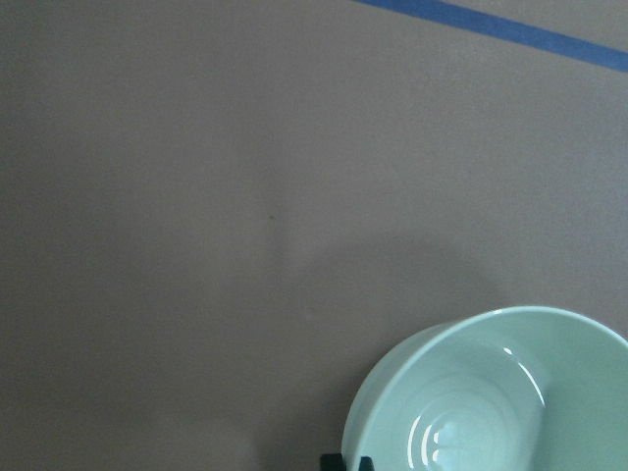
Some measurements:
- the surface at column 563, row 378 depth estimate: 18.4 centimetres
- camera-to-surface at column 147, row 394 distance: 16.8 centimetres
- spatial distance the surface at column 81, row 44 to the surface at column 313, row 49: 8.9 centimetres
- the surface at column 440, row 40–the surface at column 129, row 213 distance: 14.8 centimetres
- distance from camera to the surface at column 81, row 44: 17.1 centimetres
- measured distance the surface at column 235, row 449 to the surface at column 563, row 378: 13.3 centimetres
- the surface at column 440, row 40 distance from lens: 19.8 centimetres
